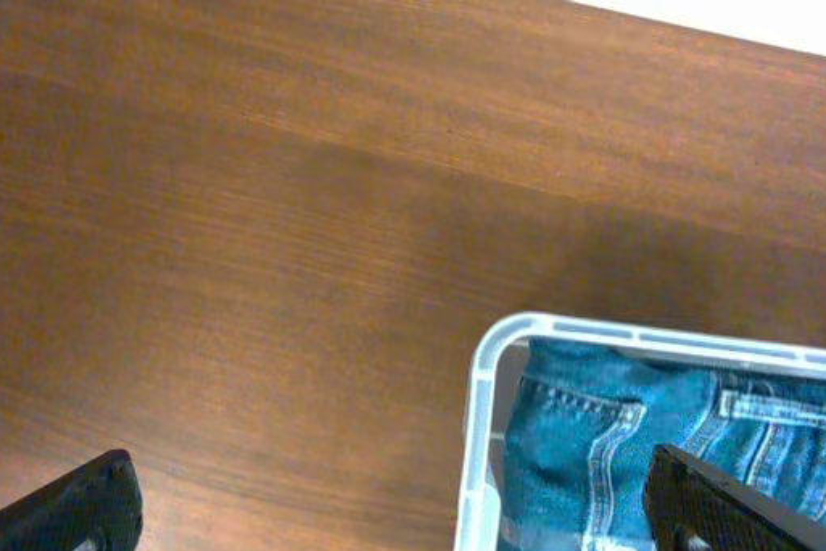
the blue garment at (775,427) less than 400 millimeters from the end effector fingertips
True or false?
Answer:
True.
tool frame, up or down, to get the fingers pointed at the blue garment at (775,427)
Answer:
Down.
